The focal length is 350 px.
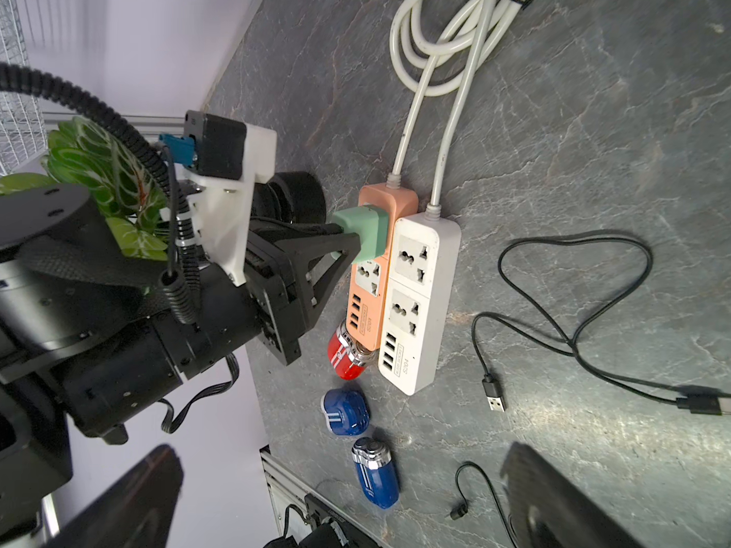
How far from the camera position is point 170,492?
3.54 inches

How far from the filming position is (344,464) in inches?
20.55

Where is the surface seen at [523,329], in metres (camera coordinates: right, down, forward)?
(0.120, 0.040, 0.277)

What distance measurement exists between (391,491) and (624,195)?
367 mm

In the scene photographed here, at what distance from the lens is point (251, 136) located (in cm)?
17.9

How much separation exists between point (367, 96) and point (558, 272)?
0.23 m

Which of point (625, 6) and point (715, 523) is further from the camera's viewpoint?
point (715, 523)

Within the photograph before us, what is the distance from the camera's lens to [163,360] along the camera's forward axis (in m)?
0.17

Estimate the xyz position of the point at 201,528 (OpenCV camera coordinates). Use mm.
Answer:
(-353, 506, 720)

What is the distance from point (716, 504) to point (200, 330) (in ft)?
1.01

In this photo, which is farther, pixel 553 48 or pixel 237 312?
pixel 553 48

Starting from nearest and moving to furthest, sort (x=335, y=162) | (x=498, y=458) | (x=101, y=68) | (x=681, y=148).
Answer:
(x=681, y=148), (x=498, y=458), (x=335, y=162), (x=101, y=68)

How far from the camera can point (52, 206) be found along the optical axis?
139 millimetres

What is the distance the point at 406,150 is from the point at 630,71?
0.529ft

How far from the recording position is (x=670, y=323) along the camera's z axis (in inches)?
8.43

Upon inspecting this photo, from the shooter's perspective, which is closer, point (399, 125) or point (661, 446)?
point (661, 446)

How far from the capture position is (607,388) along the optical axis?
244 mm

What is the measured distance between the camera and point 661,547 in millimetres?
242

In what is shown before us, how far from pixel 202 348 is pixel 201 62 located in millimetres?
575

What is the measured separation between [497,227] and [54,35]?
62.6cm

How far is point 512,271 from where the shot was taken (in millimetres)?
274

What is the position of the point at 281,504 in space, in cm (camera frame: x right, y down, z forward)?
(-19.0, 48.0, 76.6)

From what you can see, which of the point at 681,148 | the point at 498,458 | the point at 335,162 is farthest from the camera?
the point at 335,162
